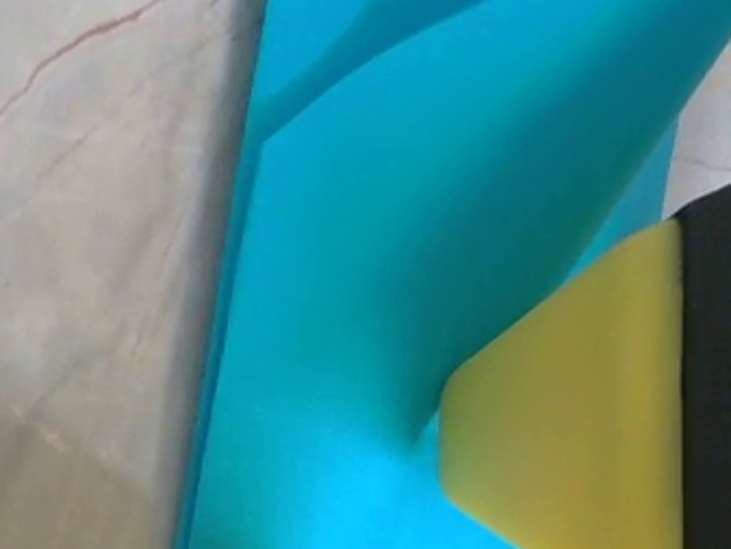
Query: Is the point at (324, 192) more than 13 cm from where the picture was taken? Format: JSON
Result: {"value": false}
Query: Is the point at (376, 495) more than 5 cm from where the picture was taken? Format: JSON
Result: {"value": true}
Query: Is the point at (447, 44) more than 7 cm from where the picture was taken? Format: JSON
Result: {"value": true}
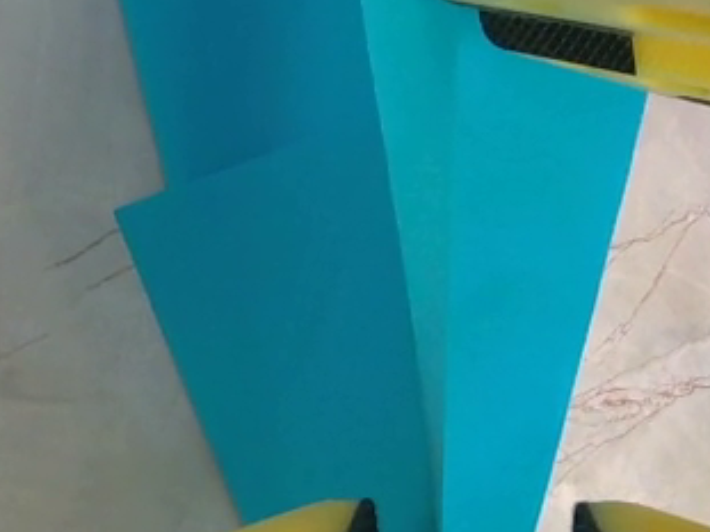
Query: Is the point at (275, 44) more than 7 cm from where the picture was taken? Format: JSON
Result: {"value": true}
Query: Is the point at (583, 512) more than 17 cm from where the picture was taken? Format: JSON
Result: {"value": false}
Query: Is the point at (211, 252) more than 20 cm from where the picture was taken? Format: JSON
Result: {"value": false}
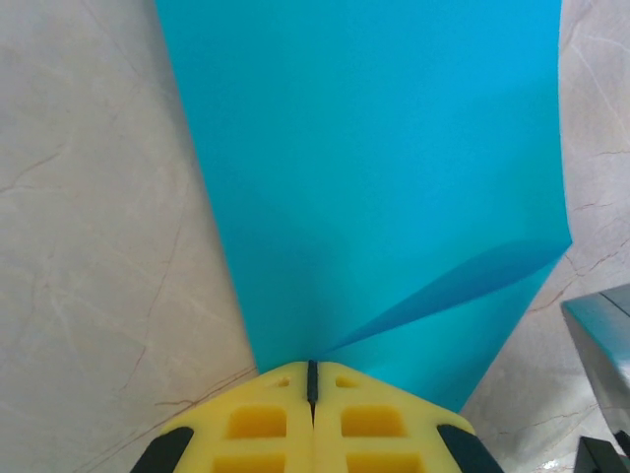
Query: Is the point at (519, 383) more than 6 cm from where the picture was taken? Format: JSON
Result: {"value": true}
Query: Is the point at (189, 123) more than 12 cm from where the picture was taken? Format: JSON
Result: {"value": false}
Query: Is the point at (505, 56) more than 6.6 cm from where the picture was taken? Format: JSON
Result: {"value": true}
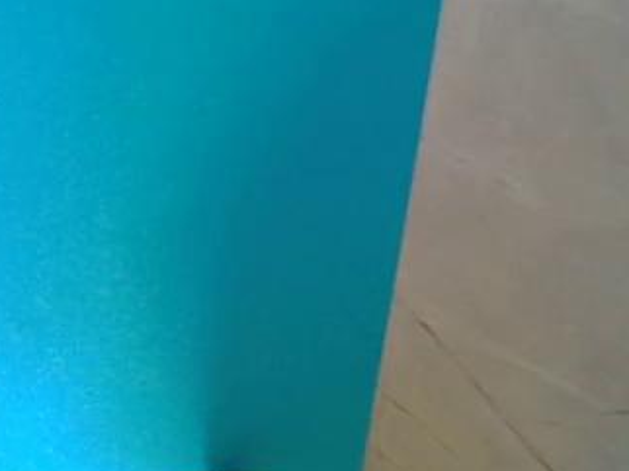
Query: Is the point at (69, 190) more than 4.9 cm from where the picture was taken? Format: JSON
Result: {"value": true}
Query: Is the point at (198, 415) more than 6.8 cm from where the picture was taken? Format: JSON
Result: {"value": true}
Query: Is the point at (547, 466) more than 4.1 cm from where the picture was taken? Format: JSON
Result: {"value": true}
